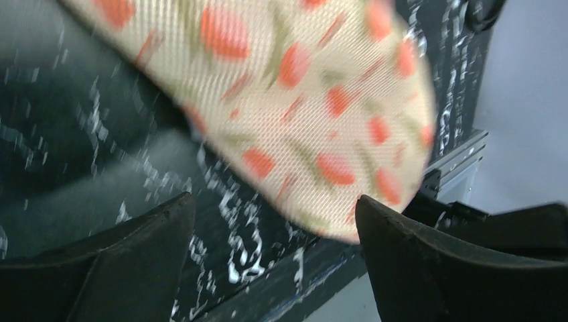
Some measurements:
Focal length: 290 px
What's the camera's distance to the surface at <13, 116>?
(A) 0.58 meters
(B) 0.15 meters
(C) 0.08 meters
(D) 0.30 meters
-> B
camera distance: the surface at <274, 292> less than the surface at <435, 275>?
(A) Yes
(B) No
-> B
Find the distance between the surface at <528, 113> and the camera.
(A) 2.36 meters
(B) 0.52 meters
(C) 1.11 meters
(D) 5.02 meters
-> B
What's the camera depth reading for the surface at <90, 36>?
(A) 0.65 meters
(B) 0.16 meters
(C) 0.08 meters
(D) 0.32 meters
-> B
How much distance separates the camera from the surface at <99, 51>?
(A) 0.08 meters
(B) 0.17 meters
-> B
How much distance separates the camera from the surface at <557, 159>?
(A) 0.51 meters
(B) 0.75 meters
(C) 0.35 meters
-> A
